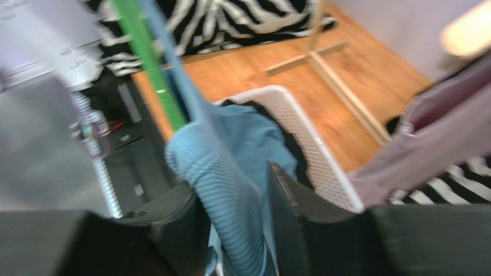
Query: To move the perforated white plastic basket at <335, 189> off the picture by the shortest route, should it be slid right or left?
Result: Right
Query: If only the left half of the picture were blacked out, would the lilac garment at <442, 135> be mostly blacked out too?
Result: No
